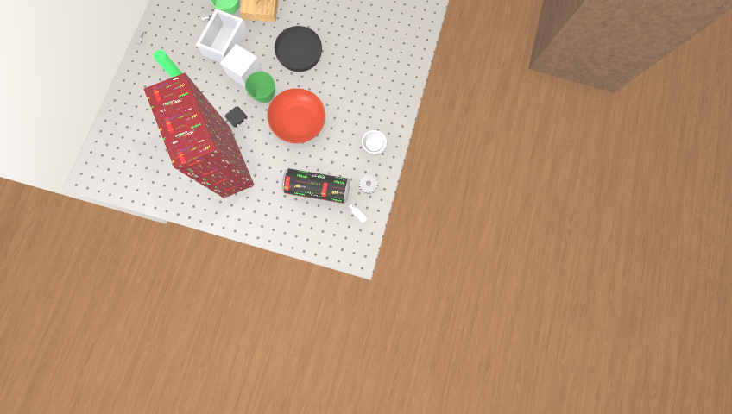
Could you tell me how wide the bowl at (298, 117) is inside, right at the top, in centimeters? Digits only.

12.1

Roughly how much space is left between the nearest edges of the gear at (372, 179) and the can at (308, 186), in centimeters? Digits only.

1.9

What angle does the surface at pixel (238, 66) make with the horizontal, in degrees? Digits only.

0

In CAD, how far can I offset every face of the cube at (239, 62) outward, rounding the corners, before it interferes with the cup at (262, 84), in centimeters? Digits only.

0.6

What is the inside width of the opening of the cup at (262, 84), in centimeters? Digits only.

6.0

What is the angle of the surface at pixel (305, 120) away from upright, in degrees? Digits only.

90

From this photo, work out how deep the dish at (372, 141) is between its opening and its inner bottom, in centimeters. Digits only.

1.1

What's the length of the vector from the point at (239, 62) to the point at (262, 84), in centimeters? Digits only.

6.7

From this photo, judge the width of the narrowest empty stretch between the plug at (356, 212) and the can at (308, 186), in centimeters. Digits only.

1.1

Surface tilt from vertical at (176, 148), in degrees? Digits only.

90

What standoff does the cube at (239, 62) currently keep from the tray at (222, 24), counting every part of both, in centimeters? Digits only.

1.4

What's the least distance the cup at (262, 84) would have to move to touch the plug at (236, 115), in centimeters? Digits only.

3.6

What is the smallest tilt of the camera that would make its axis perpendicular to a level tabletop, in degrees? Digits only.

11

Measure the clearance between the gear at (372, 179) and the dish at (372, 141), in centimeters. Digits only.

4.5

